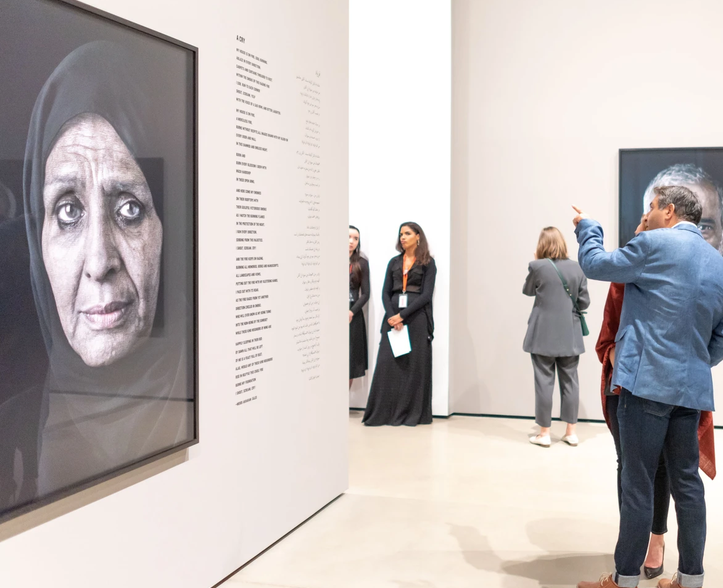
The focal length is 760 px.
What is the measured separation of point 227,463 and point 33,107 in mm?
1739

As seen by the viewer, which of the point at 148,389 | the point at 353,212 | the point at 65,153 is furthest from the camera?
the point at 353,212

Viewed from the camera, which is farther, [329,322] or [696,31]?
[696,31]

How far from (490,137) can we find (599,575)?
4660 mm

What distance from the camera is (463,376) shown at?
23.9 feet

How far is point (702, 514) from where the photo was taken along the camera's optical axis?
9.96 feet

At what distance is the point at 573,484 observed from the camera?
4905 mm

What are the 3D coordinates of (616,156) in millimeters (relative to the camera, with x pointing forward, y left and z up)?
(6881, -2314, 1248)

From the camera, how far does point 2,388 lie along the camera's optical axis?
2.01 meters

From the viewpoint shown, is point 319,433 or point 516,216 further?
point 516,216

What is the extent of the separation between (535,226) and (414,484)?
3.15 meters

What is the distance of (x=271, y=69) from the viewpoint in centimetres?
360

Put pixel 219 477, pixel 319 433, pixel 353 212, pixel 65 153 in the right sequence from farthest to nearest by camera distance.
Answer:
pixel 353 212 > pixel 319 433 > pixel 219 477 > pixel 65 153

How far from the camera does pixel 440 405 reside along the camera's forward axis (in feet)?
23.2

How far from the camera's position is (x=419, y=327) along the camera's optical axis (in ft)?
22.3

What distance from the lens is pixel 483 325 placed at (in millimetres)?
7223

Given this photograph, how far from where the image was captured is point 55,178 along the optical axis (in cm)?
217

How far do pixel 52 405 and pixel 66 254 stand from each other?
0.43 m

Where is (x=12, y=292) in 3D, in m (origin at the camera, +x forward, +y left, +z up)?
(2.03, 0.93, 0.00)

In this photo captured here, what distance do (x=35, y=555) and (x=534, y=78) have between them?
614 centimetres

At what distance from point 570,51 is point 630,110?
2.54 ft

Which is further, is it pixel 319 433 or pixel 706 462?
pixel 319 433

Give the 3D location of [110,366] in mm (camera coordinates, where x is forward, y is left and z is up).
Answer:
(2416, 797, -229)
